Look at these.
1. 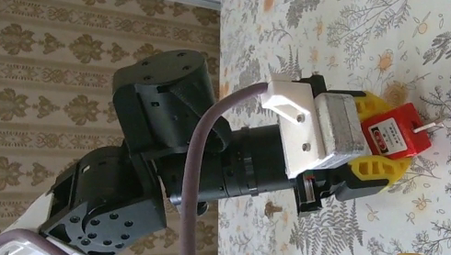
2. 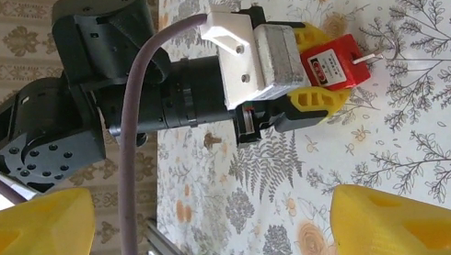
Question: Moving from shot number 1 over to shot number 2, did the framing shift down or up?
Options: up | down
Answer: down

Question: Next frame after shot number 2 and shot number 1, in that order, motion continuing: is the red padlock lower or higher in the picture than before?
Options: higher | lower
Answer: lower

